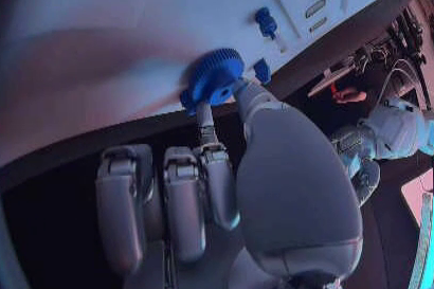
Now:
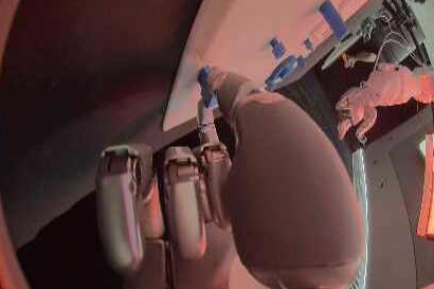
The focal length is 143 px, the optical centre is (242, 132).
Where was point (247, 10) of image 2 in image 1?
out of view
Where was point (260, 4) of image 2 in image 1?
out of view
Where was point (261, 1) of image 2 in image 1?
out of view
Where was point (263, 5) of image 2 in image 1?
out of view
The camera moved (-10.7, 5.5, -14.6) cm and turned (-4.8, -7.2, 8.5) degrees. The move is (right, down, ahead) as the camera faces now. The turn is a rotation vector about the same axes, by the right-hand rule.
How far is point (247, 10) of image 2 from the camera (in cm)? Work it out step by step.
Same point in image 1: out of view, so can't triangulate
Estimated depth ≈ 7.4 cm
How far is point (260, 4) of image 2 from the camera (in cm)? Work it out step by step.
Same point in image 1: out of view, so can't triangulate
Estimated depth ≈ 7.6 cm
